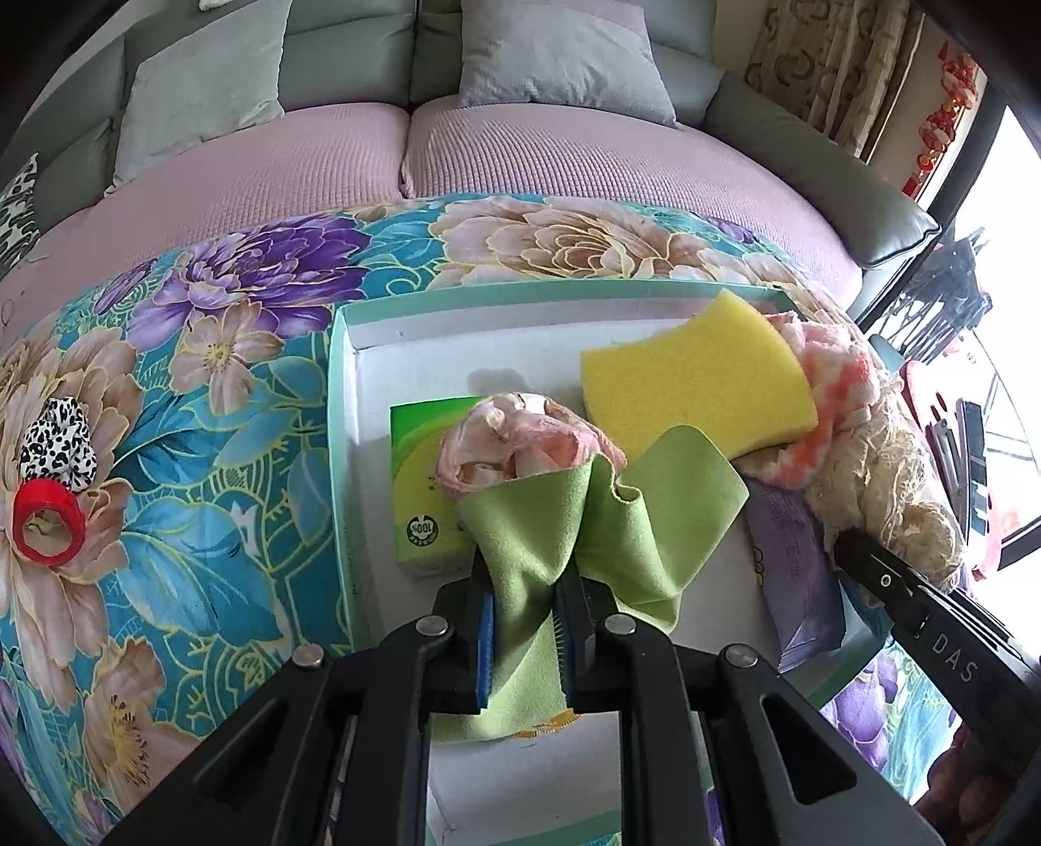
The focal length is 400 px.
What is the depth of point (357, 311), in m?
0.17
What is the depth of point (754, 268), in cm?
28.3
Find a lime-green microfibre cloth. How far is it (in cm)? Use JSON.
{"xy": [540, 540], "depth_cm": 9.4}
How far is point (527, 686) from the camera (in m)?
0.10
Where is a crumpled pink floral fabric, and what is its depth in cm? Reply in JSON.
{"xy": [513, 442], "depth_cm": 11.1}
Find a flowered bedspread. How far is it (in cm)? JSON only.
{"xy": [194, 455], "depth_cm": 14.8}
